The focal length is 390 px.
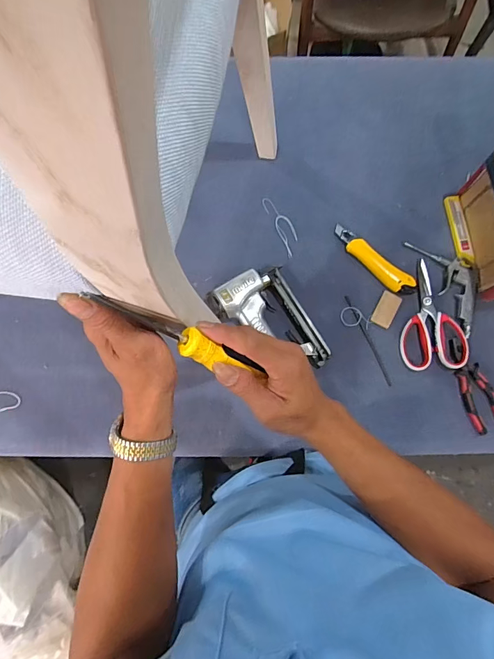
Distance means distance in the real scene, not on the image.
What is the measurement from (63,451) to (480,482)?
4.438ft

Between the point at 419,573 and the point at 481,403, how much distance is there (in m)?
0.455

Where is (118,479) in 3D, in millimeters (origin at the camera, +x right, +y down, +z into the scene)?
(-109, 127, 334)

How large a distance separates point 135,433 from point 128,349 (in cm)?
8.0

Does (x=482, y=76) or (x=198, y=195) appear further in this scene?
(x=482, y=76)

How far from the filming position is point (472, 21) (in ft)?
4.410

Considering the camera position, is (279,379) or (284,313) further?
(284,313)

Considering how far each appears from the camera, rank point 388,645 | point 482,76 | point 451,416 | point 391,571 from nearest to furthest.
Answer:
point 388,645, point 391,571, point 451,416, point 482,76

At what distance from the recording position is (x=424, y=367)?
0.652 m

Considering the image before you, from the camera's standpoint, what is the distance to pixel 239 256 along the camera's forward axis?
0.702 metres

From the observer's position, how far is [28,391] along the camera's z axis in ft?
2.144

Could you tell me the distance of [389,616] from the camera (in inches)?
9.49

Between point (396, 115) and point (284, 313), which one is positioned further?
point (396, 115)

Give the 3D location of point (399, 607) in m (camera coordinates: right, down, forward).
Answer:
(0.096, 0.175, 0.246)

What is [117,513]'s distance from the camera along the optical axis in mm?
330

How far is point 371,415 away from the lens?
653mm

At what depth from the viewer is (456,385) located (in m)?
0.653

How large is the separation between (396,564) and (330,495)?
117mm

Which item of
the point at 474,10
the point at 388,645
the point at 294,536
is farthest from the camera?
the point at 474,10

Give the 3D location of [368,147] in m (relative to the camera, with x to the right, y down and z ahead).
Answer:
(0.239, -0.359, 0.770)

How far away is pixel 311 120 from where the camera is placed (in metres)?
0.781

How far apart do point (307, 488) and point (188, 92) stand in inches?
15.00

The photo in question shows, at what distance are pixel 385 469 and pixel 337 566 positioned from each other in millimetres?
106
